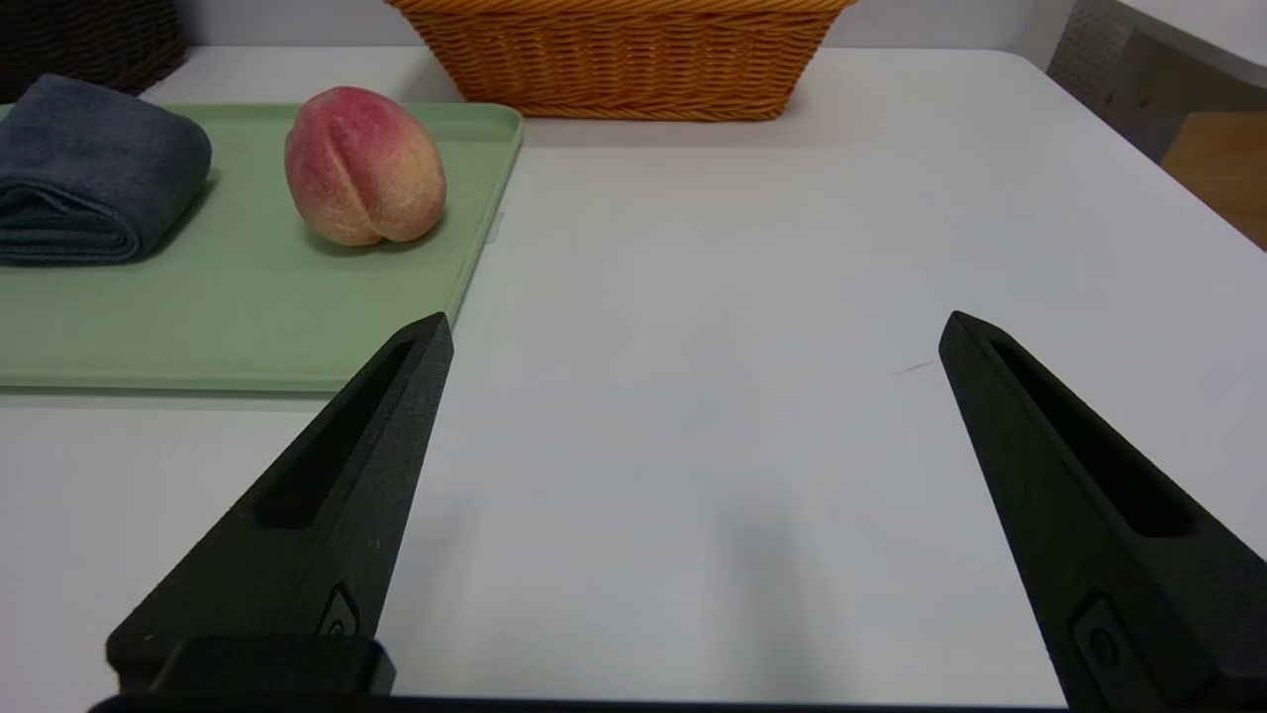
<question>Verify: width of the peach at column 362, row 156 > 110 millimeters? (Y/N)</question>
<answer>N</answer>
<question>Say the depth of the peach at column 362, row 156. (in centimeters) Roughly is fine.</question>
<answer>roughly 29 centimeters</answer>
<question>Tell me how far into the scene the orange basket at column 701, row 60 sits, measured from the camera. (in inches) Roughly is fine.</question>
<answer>roughly 16 inches</answer>
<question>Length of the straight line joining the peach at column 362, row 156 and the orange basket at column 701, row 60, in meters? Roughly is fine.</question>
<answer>roughly 0.23 meters</answer>
